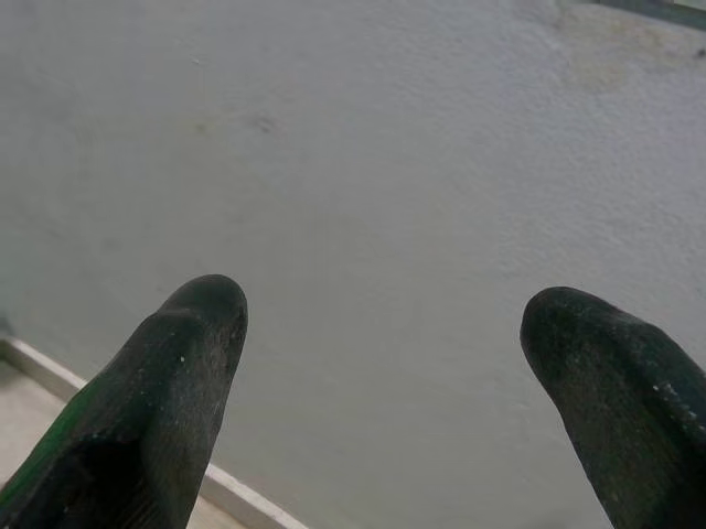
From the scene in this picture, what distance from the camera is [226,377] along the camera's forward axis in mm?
92

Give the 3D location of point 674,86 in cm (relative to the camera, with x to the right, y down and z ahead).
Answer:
(18.6, -10.4, 26.2)

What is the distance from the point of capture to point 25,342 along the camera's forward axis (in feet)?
3.00

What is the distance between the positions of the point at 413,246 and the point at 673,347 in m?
0.32

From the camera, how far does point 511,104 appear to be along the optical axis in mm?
304

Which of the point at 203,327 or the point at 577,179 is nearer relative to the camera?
the point at 203,327

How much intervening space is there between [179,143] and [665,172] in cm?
42.0

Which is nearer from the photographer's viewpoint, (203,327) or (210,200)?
(203,327)

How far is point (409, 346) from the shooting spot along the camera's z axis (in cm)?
44.4

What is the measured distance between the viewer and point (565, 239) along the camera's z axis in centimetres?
33.0

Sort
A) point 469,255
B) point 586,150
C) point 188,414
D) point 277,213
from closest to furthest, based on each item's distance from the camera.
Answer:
1. point 188,414
2. point 586,150
3. point 469,255
4. point 277,213

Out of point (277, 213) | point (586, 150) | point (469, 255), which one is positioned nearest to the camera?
point (586, 150)

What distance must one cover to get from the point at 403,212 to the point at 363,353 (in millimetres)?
172

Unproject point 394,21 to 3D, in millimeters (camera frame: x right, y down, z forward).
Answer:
(26, -170, 313)

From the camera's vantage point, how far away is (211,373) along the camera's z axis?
0.08 metres

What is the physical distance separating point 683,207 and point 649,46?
4.06 inches

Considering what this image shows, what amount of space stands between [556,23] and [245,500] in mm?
801

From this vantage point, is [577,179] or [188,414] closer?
[188,414]

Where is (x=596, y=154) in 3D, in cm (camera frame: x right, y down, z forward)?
(15.8, -7.2, 29.6)

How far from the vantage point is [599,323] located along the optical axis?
0.263 ft

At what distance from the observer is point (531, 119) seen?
30.3 centimetres

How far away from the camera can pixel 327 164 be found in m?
0.39

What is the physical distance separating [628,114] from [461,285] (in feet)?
0.57
